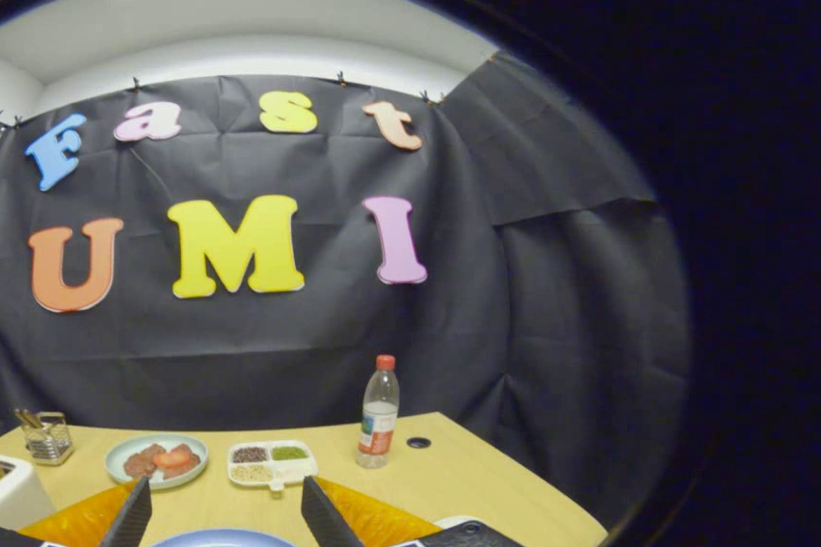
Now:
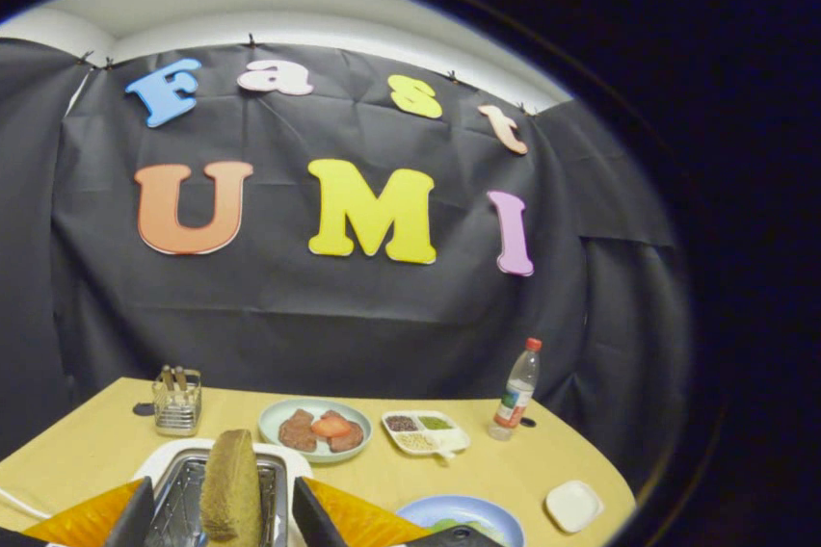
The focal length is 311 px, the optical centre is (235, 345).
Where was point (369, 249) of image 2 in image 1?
[231, 286]
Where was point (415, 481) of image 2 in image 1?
[234, 513]
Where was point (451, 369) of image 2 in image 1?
[343, 392]
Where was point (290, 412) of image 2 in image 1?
[144, 446]
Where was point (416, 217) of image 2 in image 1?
[279, 244]
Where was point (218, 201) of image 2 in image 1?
[93, 259]
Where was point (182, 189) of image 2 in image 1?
[65, 250]
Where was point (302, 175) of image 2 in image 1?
[164, 222]
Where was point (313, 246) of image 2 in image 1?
[177, 290]
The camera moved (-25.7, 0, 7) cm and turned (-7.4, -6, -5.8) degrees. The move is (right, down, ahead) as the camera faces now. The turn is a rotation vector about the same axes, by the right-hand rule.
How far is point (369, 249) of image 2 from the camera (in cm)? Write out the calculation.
Match in image 1: (231, 286)
Lens distortion: too large to triangulate
Depth by eye ≈ 72.8 cm
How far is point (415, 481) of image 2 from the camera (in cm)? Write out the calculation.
Match in image 1: (234, 513)
Lens distortion: too large to triangulate
Depth by eye ≈ 36.1 cm
